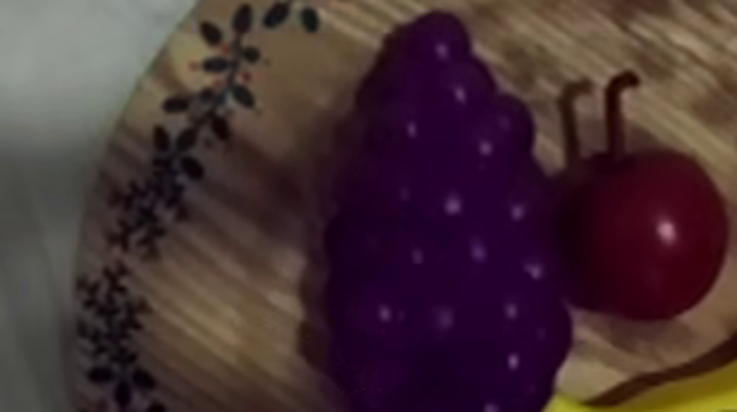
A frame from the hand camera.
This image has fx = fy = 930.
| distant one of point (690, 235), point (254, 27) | point (254, 27) |
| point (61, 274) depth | 27.9 cm |
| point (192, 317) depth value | 27.2 cm |
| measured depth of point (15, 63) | 28.2 cm |
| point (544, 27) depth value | 28.6 cm |
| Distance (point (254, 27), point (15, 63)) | 8.0 cm |
